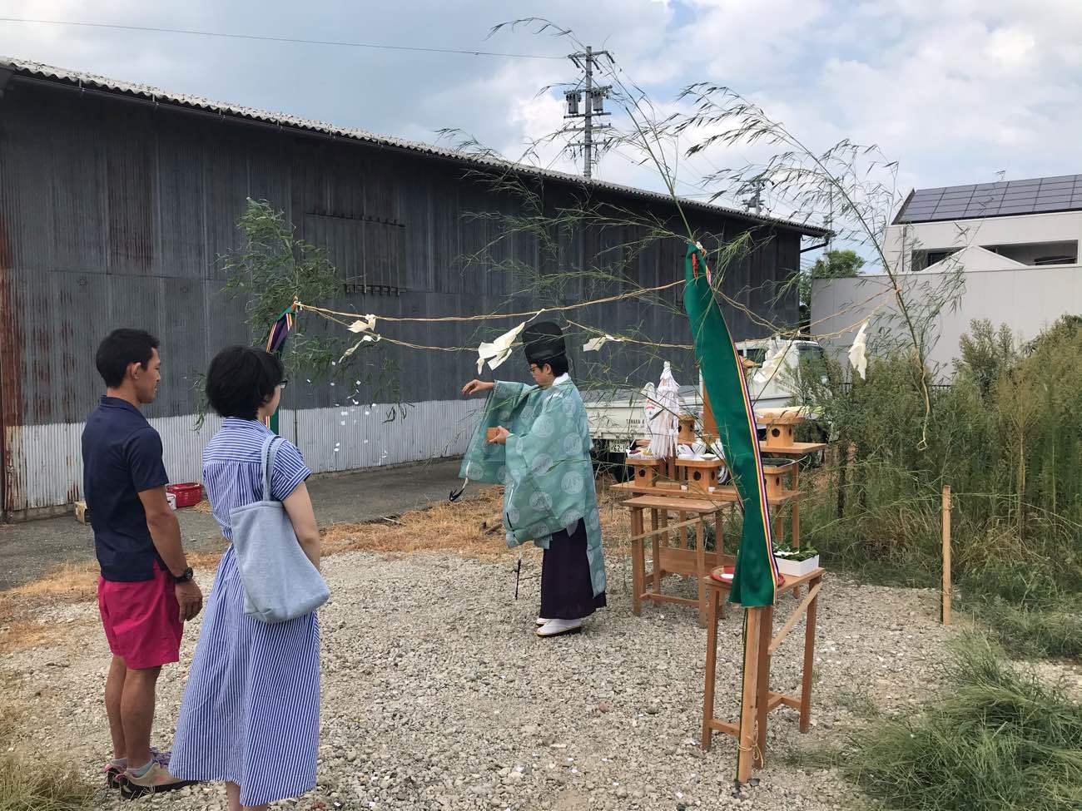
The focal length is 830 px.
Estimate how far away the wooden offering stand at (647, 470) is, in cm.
503.9
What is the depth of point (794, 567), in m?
3.281
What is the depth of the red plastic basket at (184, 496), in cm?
866.4
